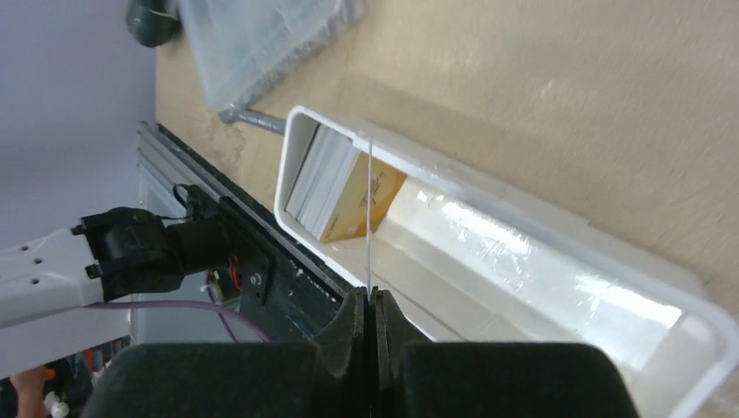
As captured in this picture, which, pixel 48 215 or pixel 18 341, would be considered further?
pixel 18 341

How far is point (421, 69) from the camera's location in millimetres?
270

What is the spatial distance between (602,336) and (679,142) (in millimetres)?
112

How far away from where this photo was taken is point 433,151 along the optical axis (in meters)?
0.265

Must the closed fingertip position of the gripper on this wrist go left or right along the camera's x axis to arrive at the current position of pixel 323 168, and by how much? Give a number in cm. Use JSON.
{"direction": "left", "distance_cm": 3.6}

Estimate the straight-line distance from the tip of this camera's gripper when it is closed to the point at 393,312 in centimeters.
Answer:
3.6

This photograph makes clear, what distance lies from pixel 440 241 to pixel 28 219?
2.166ft

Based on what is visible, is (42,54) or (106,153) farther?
(106,153)

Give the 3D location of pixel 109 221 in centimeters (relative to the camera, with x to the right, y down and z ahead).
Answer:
(-26.9, 0.7, 37.7)

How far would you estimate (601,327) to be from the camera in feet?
0.706

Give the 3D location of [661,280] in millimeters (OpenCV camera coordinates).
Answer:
(114, 27, 149)

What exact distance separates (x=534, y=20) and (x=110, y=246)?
0.407 metres

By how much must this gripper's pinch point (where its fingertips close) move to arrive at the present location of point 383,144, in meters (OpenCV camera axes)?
(0.007, -0.070, 0.089)

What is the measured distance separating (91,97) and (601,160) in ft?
2.178

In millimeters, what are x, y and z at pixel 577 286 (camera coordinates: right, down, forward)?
(118, 42, 221)

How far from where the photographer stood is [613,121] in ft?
0.657

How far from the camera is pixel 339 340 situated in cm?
8.8

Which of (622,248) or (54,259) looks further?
(54,259)

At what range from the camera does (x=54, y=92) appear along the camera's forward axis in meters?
0.522

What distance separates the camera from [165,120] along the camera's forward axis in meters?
0.577

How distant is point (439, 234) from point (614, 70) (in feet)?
0.476

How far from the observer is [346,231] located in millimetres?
293

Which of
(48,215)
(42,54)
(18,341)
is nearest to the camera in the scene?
(42,54)

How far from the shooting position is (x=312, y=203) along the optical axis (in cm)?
28.7

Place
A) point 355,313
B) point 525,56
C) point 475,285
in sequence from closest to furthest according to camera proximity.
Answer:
point 355,313 → point 525,56 → point 475,285

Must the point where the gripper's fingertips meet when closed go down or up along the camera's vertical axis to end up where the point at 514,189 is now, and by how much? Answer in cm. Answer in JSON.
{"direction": "up", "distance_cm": 4.2}

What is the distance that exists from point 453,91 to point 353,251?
0.135 metres
